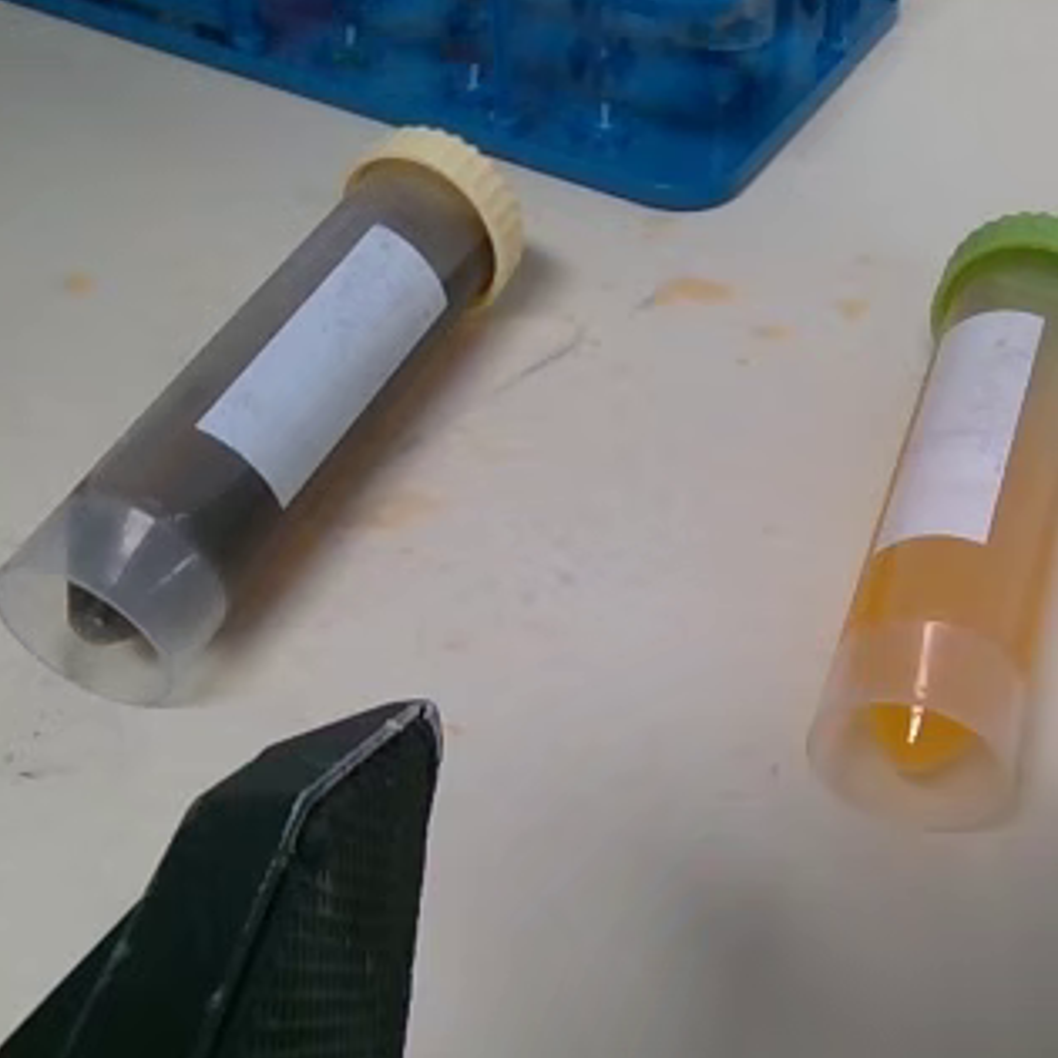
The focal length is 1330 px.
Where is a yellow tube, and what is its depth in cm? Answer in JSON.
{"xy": [921, 717], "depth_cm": 18.8}
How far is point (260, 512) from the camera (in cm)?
20.7
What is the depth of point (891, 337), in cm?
27.6
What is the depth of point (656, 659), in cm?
21.6
